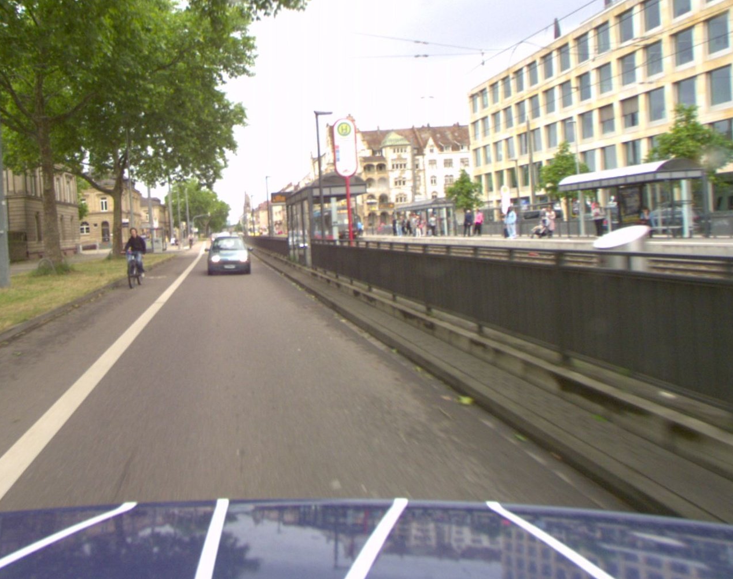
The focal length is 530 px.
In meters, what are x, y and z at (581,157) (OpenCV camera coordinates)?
(19.84, -13.23, 58.44)

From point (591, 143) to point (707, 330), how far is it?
58.2 m

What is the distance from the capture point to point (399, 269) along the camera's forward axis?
8442 millimetres

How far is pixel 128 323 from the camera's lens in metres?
9.40

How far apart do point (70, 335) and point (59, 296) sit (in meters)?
5.46

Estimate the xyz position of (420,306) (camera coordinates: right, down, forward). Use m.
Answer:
(0.62, 0.22, 7.92)

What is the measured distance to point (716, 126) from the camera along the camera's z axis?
45524 millimetres

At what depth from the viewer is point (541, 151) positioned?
65077 mm

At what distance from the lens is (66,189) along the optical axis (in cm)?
4599

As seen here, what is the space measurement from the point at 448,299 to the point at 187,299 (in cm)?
803

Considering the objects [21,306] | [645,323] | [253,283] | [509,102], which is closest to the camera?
[645,323]

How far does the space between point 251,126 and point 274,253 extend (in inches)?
316

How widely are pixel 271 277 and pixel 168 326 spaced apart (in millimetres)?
9202

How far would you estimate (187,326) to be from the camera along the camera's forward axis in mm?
9173

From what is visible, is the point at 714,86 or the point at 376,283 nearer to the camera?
the point at 376,283

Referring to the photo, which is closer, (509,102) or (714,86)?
(714,86)

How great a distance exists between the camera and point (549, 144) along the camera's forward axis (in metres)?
63.3

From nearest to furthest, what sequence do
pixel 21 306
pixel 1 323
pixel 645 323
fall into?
pixel 645 323, pixel 1 323, pixel 21 306

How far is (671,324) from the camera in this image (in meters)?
3.83

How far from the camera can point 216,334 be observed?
27.9ft

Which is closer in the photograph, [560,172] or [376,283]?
[376,283]

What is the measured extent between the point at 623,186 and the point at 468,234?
473 inches

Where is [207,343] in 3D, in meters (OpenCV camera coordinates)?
(-2.46, 0.85, 7.81)
